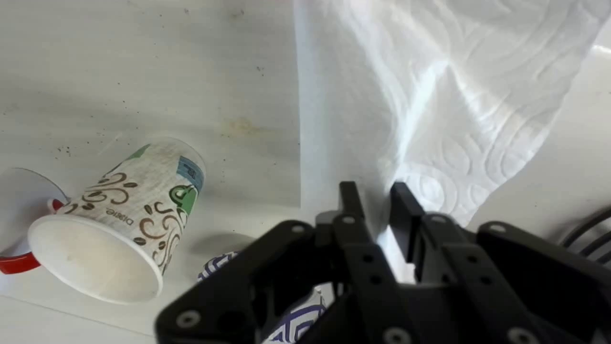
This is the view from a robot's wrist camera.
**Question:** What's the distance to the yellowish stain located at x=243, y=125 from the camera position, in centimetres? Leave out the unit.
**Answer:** 28.2

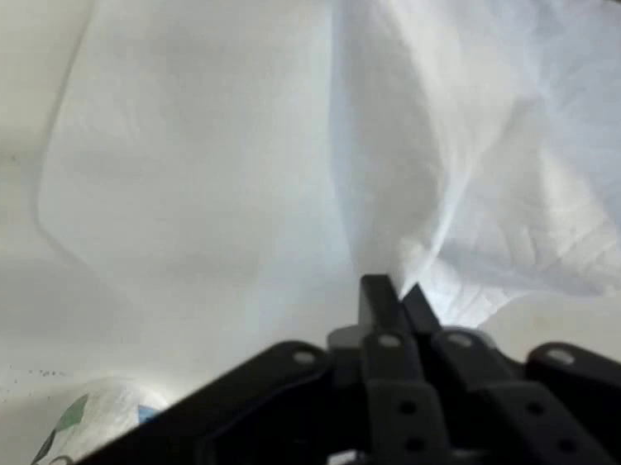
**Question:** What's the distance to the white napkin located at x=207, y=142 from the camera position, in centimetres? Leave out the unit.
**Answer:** 26.0

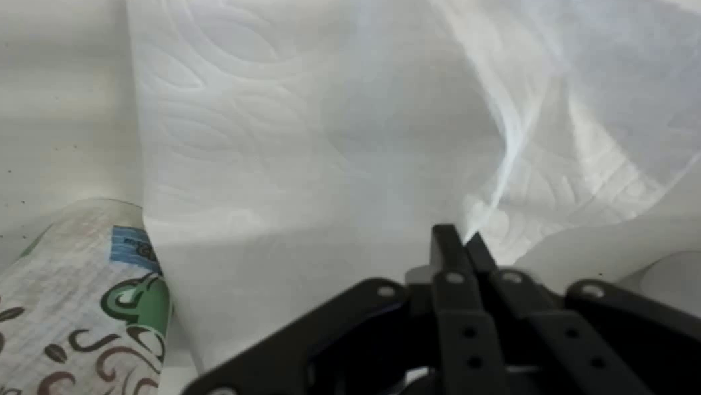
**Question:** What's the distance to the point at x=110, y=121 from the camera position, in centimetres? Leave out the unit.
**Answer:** 19.8

